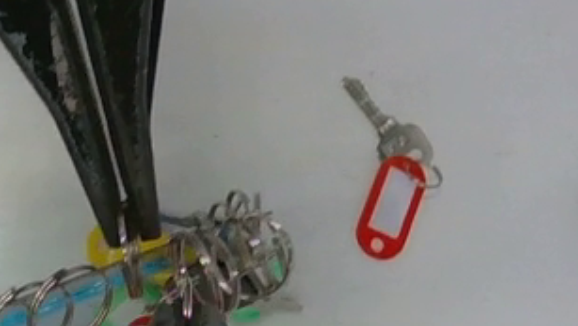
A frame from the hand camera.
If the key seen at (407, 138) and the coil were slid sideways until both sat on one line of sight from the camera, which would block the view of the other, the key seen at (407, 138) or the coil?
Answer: the coil
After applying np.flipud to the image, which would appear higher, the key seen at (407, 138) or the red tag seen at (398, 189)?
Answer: the red tag
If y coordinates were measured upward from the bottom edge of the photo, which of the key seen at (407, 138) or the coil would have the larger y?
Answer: the key
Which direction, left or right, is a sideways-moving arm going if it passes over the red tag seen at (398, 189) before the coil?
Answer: left
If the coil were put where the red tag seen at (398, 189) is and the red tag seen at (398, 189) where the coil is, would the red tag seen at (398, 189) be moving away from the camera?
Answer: no
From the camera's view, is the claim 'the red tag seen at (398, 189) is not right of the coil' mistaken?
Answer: yes
